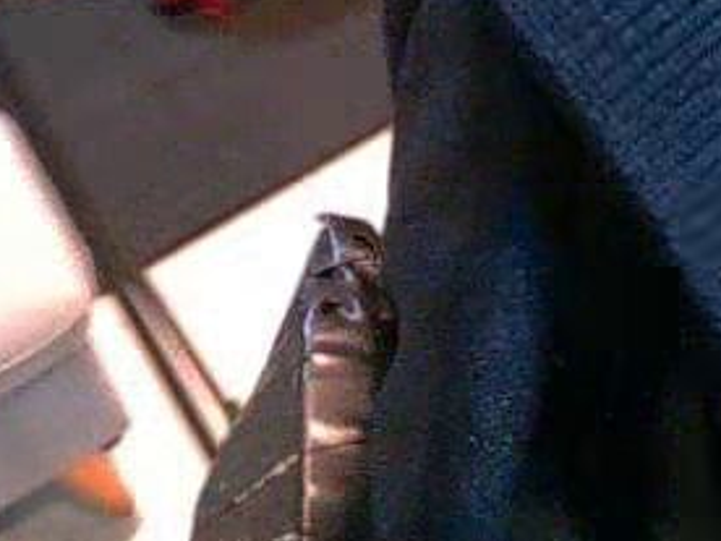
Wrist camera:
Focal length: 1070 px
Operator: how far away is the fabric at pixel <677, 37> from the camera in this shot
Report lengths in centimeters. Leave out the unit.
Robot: 5.8
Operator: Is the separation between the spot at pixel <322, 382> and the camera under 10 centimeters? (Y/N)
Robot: Y.
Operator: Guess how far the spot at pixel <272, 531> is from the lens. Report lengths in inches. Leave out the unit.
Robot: 2.6
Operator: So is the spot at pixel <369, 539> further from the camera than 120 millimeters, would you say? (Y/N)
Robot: N.
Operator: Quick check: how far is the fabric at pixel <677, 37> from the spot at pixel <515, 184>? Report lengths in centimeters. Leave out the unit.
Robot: 1.2
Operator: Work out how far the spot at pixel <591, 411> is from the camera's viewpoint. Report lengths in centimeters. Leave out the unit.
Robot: 6.5
